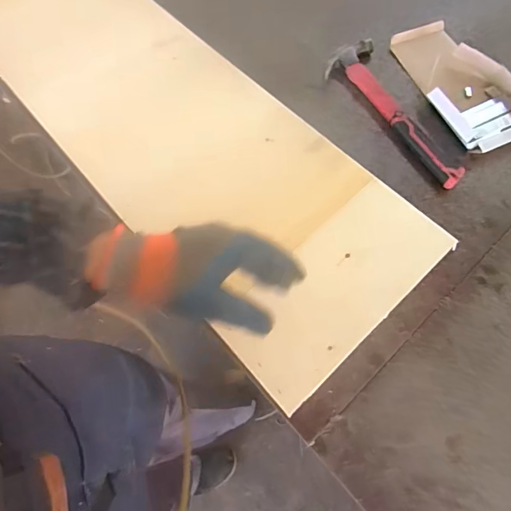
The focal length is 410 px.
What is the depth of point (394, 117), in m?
0.688
